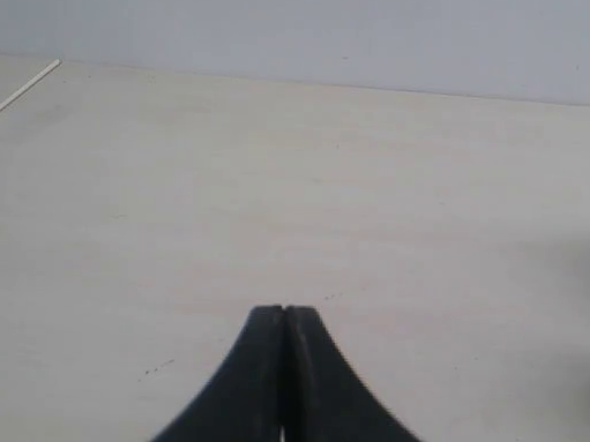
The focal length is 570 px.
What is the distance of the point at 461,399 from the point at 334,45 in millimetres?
437

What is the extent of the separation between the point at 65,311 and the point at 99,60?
0.417 m

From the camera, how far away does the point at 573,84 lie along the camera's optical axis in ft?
2.087

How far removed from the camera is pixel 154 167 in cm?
49.8

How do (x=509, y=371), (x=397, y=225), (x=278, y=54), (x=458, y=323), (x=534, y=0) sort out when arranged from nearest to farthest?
(x=509, y=371) → (x=458, y=323) → (x=397, y=225) → (x=534, y=0) → (x=278, y=54)

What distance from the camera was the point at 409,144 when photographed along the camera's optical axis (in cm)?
55.5

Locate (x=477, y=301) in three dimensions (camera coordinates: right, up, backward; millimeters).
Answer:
(120, -53, -383)

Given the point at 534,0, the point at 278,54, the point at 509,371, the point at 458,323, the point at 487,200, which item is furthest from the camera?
the point at 278,54

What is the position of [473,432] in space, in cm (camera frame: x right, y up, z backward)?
(9.3, -11.0, -30.5)

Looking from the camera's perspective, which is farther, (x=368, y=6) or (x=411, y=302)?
(x=368, y=6)

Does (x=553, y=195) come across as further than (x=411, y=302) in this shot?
Yes

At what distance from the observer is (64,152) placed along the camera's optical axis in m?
0.511

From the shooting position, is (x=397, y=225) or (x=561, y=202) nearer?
(x=397, y=225)

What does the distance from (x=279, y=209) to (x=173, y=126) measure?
175 millimetres

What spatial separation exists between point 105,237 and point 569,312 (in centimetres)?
32.4

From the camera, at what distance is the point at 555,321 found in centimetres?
37.3

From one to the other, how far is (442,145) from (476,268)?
18.1 centimetres

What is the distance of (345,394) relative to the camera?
3.30 inches

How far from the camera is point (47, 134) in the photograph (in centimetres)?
53.7

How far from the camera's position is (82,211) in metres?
0.442

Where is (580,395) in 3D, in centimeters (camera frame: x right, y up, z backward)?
(15.9, -9.7, -32.8)

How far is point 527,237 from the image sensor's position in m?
0.443

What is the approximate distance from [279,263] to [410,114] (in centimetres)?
28.3
